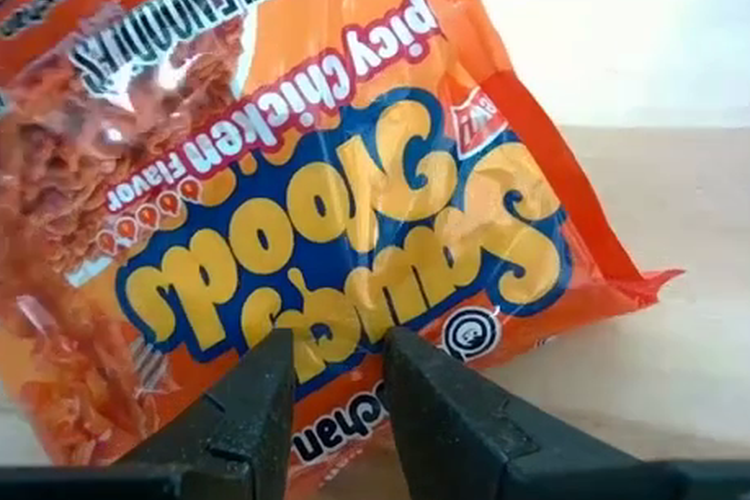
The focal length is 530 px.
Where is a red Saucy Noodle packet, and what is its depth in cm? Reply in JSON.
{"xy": [265, 157], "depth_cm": 11.0}
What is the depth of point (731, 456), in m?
0.111
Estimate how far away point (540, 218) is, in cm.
10.5
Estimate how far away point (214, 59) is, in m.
0.113
